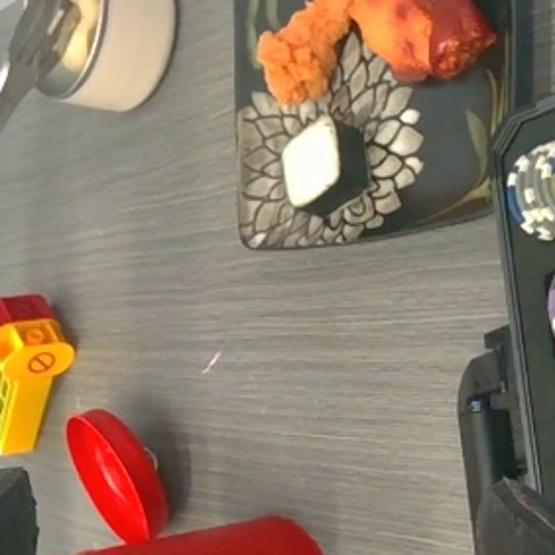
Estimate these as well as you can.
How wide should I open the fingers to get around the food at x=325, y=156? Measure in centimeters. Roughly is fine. 5 centimeters
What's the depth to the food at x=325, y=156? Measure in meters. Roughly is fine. 0.46 meters
